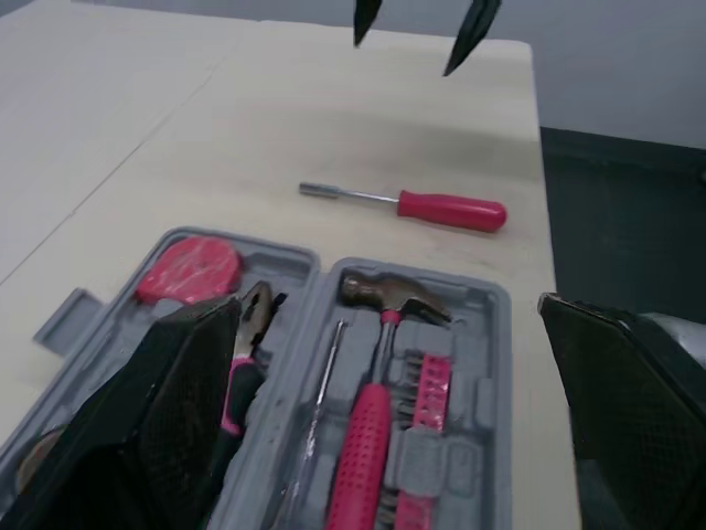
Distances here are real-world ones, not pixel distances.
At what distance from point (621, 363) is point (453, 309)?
225 mm

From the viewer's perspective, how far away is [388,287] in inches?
11.36

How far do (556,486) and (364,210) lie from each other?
0.786 ft

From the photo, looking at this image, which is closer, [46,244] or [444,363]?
[444,363]

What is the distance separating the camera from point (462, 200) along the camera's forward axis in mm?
352

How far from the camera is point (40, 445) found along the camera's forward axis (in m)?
0.22

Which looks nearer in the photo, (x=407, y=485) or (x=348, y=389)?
(x=407, y=485)

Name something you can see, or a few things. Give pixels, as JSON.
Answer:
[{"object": "floor", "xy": [618, 199]}]

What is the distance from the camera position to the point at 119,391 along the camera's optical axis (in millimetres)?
61

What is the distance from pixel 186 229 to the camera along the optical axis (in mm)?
321

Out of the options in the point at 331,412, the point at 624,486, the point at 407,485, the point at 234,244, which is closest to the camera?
the point at 624,486

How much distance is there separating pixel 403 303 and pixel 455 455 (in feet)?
0.31

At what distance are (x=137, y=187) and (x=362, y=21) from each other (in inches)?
9.51

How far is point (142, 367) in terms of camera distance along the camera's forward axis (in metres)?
0.07

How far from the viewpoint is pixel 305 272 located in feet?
1.02

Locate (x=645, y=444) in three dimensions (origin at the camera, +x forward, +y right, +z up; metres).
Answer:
(0.066, 0.044, -0.027)

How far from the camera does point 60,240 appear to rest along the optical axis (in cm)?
34.9

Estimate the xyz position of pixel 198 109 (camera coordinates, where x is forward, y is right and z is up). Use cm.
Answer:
(48.9, -17.7, 17.8)
